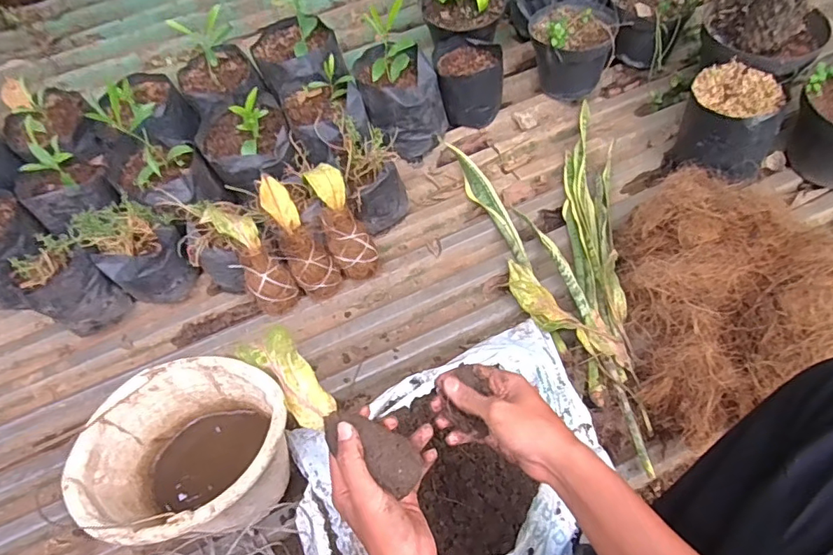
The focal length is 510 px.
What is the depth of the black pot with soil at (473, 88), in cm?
104.6
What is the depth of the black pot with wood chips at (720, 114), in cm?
92.9
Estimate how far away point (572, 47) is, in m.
0.99
